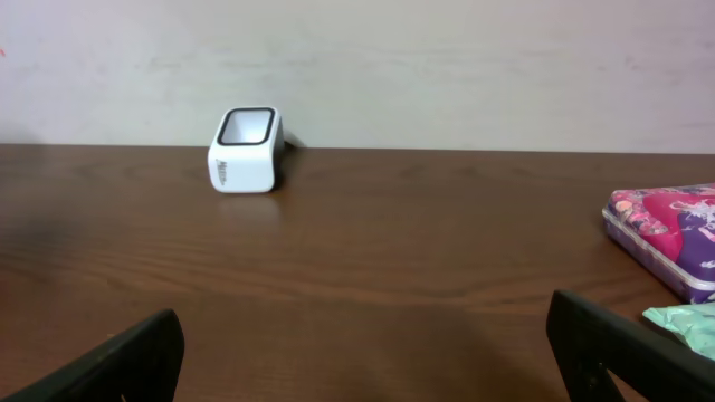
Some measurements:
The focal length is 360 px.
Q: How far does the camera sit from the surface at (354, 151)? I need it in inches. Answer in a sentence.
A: The estimated depth of the surface at (354, 151) from the camera is 24.1 inches.
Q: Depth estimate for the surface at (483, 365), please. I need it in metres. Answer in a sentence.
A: Measured from the camera, the surface at (483, 365) is 0.269 metres away.
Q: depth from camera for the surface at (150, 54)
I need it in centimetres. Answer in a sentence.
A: Relative to the camera, the surface at (150, 54) sits at a depth of 57.9 centimetres.
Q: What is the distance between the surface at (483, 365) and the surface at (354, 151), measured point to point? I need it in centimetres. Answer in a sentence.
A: The 3D distance between the surface at (483, 365) and the surface at (354, 151) comes to 41.1 centimetres.
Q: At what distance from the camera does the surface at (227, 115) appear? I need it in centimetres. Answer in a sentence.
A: Along the camera's viewing axis, the surface at (227, 115) is 52.3 centimetres out.
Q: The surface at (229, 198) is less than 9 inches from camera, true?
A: no
